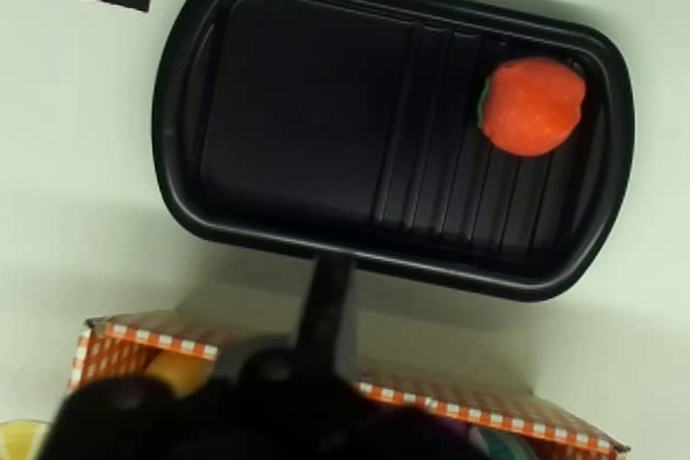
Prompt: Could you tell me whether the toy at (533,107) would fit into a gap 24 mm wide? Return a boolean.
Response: False

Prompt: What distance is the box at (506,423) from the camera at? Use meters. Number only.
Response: 0.398

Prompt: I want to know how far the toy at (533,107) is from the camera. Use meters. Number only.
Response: 0.431

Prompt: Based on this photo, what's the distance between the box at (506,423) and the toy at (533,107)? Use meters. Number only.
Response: 0.154

